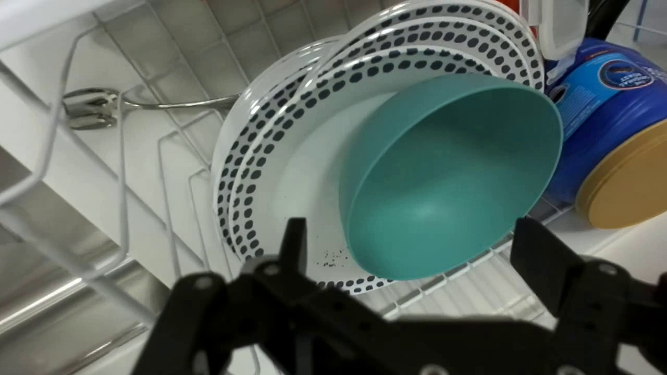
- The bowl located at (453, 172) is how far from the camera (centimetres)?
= 33.2
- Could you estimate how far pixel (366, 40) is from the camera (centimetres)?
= 25.8
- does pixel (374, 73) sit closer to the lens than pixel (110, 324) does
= yes
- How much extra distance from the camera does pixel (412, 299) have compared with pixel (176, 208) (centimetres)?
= 13.2
